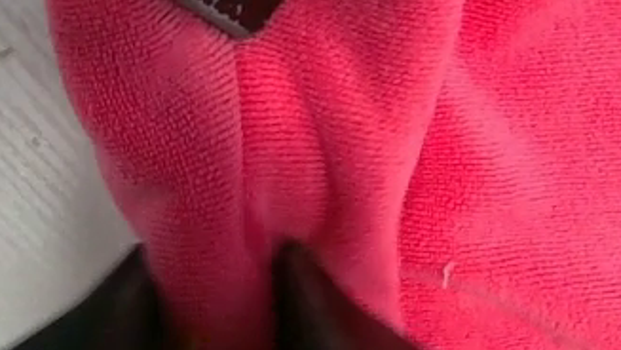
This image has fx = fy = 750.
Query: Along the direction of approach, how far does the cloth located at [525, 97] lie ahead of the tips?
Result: 34 millimeters in the pointing direction.
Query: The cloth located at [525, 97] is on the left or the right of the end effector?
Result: Hmm, right.
